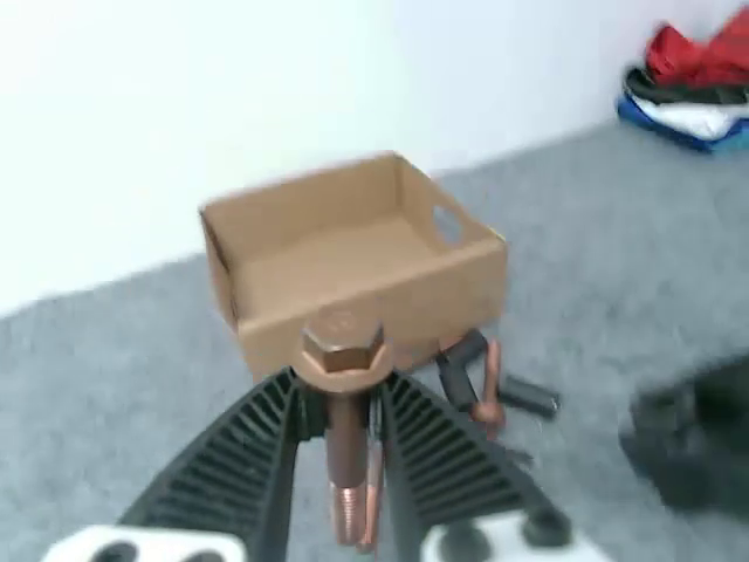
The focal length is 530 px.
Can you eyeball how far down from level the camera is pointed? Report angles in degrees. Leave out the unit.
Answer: 36
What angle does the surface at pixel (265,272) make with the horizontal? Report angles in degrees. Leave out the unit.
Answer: 1
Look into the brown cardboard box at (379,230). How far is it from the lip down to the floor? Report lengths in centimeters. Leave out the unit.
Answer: 6.7
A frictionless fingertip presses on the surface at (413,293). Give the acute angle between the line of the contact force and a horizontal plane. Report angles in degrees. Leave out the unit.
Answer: 0
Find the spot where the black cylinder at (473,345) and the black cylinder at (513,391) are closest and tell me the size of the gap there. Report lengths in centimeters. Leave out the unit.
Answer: 2.8
